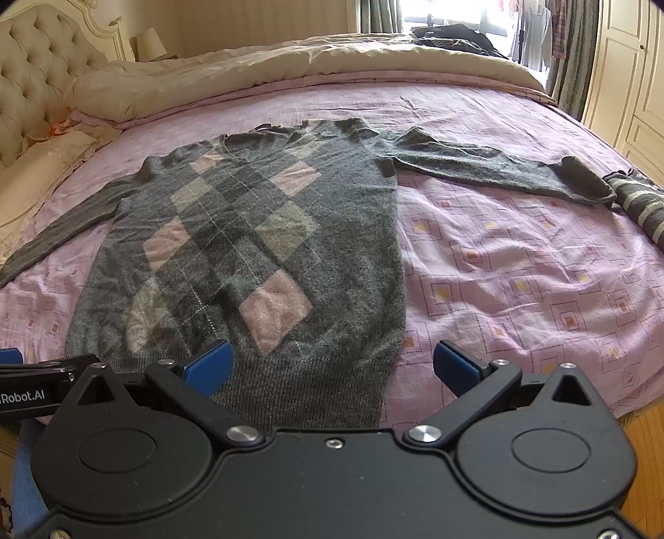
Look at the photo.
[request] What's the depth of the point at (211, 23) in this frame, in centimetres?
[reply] 183.6 cm.
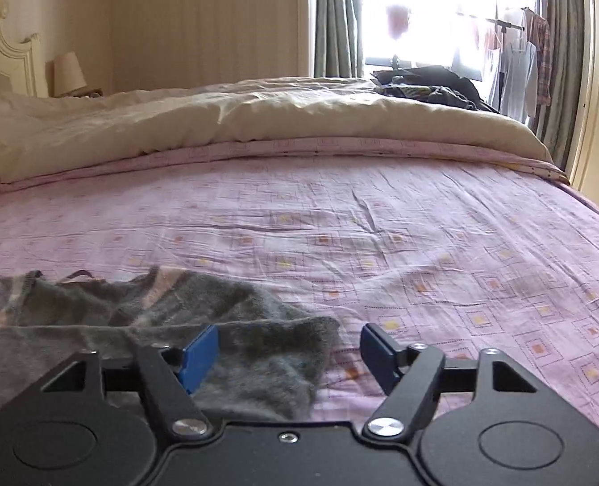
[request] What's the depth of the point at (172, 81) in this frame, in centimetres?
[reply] 207.6 cm.
